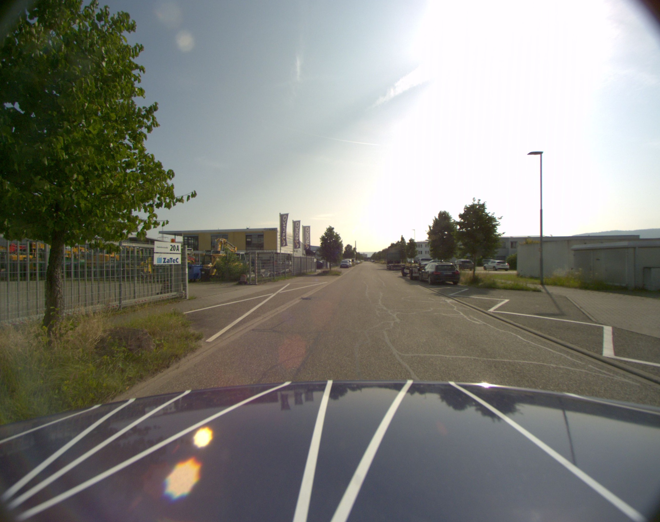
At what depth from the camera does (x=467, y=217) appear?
52.2 ft

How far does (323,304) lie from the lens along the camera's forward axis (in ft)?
30.6

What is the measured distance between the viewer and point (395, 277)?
90.4ft

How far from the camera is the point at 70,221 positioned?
2.79 metres

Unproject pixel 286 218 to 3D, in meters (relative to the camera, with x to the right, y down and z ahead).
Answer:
(-3.90, -3.84, 21.49)

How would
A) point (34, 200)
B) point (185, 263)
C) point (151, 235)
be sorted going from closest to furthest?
point (34, 200), point (151, 235), point (185, 263)

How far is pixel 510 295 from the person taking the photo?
11.6m

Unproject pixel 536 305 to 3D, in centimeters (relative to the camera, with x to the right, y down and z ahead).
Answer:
(771, 168, 882)

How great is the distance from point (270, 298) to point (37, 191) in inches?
330

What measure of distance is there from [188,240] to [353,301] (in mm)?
46813

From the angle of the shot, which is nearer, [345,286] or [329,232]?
[345,286]

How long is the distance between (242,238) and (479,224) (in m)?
41.5

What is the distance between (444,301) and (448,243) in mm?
12724

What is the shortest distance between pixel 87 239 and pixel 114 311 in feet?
15.0

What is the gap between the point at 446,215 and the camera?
879 inches

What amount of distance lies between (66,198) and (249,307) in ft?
20.4

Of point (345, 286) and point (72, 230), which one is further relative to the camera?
point (345, 286)

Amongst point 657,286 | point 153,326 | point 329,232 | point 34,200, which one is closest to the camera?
point 34,200

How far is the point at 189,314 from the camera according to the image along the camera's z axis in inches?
288

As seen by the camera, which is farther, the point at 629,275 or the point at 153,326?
the point at 629,275

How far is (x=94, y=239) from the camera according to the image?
352 centimetres

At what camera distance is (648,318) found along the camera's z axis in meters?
6.65

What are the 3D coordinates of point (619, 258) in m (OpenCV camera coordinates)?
(13.84, -0.11, 11.29)
